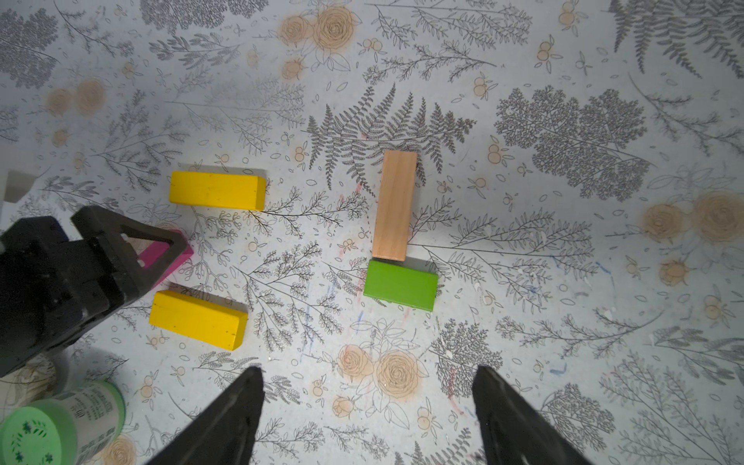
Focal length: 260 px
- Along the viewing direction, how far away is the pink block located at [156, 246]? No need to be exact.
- 23 cm
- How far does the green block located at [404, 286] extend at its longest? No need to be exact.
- 6 cm
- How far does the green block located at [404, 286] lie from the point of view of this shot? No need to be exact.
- 22 cm
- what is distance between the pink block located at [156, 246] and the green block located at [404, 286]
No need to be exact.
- 22 cm
